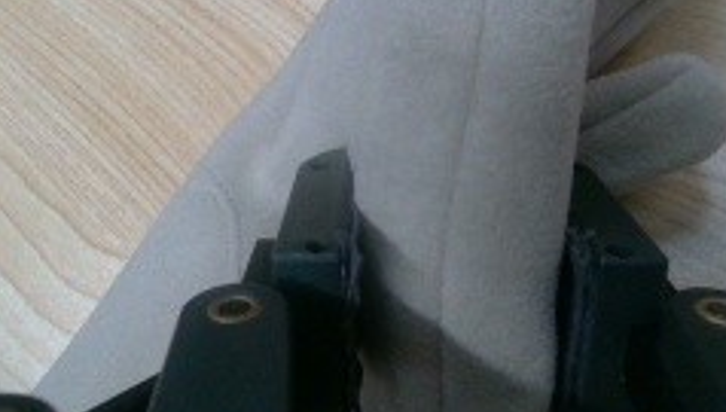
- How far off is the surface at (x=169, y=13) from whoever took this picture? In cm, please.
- roughly 16.9 centimetres
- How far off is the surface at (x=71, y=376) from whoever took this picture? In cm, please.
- roughly 12.3 centimetres
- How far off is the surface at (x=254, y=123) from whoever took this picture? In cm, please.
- roughly 13.0 centimetres
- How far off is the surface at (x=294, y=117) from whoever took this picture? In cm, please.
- roughly 11.3 centimetres
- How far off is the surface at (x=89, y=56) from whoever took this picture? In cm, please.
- roughly 17.3 centimetres
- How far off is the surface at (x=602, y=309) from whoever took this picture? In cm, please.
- roughly 7.3 centimetres
